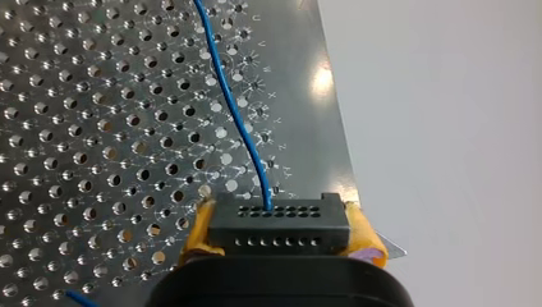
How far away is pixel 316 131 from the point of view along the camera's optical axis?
29.2 centimetres

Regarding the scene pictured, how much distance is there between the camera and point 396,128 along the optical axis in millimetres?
303

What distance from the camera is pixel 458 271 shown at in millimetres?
302

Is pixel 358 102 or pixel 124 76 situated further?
pixel 358 102

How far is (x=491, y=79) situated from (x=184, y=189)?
0.851ft

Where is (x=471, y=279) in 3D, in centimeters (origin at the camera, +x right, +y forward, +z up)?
(15.5, 30.2, -9.0)

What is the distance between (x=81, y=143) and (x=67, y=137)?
0.011m

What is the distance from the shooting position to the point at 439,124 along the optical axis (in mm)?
307

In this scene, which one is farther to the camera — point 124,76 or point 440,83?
point 440,83

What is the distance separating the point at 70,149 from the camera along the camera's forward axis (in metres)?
0.272

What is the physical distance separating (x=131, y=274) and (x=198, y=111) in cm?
12.5

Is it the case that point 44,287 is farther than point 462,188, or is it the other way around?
point 462,188

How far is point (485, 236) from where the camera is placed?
0.305 metres

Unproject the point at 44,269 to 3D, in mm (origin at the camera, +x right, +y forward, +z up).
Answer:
(-157, 265, -72)

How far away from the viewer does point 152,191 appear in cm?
27.6

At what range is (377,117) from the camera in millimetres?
302

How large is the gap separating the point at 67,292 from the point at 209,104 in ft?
0.534

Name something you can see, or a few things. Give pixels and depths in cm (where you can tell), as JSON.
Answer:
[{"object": "perforated table", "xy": [77, 128], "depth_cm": 27.4}, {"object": "black connector", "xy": [278, 224], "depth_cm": 11.2}, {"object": "blue cable", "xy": [233, 106]}]
